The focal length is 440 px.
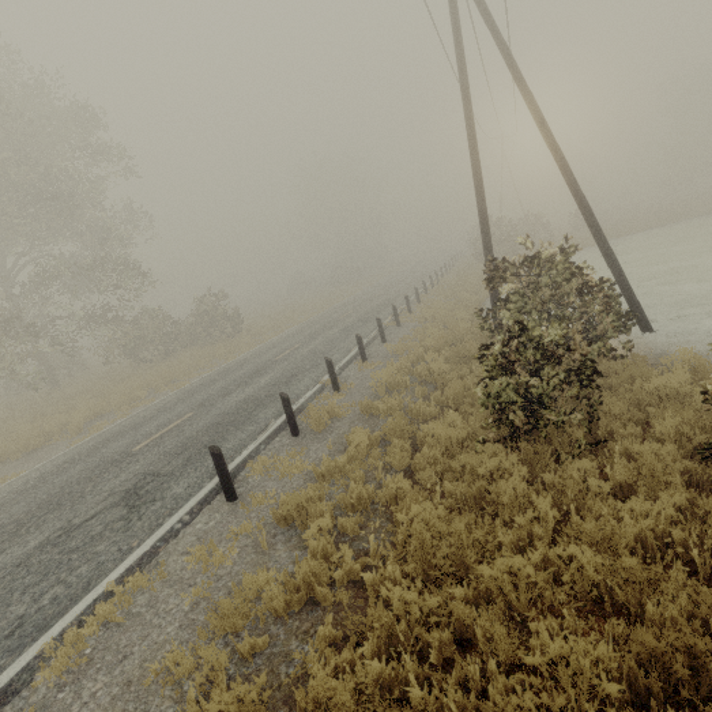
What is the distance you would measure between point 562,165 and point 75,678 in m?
13.1

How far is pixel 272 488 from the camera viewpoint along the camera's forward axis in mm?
8073

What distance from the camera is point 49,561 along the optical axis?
23.7ft

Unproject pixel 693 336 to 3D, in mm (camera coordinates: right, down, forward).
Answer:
(8169, -483, 10190)

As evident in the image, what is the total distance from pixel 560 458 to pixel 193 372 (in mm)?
18631

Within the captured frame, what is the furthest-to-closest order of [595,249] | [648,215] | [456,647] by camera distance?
1. [648,215]
2. [595,249]
3. [456,647]

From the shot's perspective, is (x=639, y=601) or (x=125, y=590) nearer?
(x=639, y=601)

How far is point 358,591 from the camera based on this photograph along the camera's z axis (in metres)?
5.25

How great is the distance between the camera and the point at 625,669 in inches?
136

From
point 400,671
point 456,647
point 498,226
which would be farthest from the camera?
point 498,226

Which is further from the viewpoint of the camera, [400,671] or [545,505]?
[545,505]

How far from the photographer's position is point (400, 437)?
8284 millimetres

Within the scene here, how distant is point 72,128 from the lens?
22695mm

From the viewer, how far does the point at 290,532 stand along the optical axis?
21.7 ft

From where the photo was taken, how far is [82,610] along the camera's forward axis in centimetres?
599

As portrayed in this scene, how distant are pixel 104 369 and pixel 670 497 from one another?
33.4 meters

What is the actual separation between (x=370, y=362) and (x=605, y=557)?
1080 cm

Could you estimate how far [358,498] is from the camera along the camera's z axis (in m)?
6.70
